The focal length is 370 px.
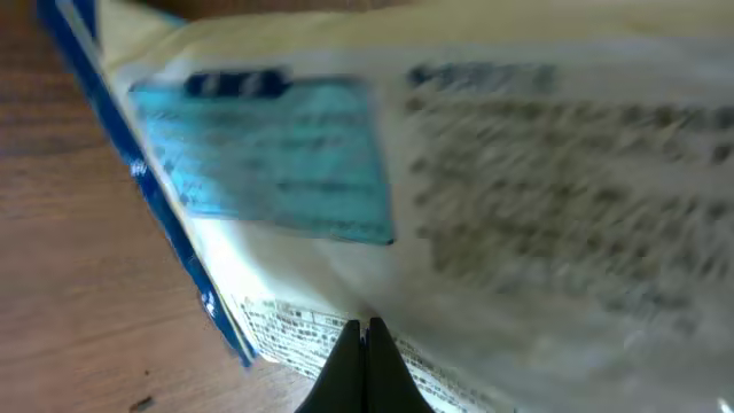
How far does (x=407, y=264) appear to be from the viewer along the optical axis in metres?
0.090

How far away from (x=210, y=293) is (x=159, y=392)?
0.149 feet

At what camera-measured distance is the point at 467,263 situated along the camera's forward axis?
83 mm

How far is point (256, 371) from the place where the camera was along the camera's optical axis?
165 millimetres

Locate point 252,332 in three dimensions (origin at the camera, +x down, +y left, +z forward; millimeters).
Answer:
(48, 45, 144)

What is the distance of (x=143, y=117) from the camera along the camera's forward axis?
10.1cm

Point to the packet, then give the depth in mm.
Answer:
(459,208), 78 mm

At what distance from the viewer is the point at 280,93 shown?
81mm

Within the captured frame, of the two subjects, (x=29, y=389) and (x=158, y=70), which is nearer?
(x=158, y=70)

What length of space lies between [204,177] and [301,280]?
0.040m

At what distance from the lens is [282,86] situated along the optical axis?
0.263 feet

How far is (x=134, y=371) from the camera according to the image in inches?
5.23

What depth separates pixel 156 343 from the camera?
133 mm

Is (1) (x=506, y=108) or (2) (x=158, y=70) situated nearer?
(1) (x=506, y=108)

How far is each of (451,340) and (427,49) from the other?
0.067 metres

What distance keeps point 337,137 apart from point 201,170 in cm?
4.6

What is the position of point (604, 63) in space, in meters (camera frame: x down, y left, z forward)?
(-0.023, -0.038, 0.059)

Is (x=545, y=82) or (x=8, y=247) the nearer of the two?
(x=545, y=82)
